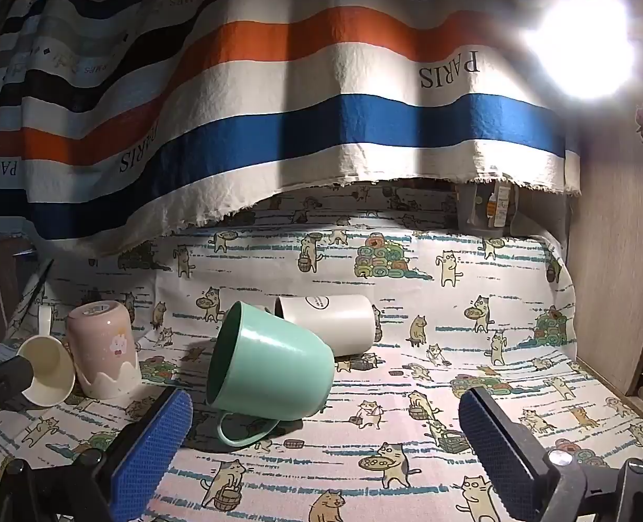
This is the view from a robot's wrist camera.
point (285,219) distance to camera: 52.8 cm.
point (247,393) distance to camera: 20.9 cm.
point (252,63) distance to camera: 34.0 cm.
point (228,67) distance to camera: 32.2 cm.
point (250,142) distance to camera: 35.9 cm.
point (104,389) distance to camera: 26.2 cm.
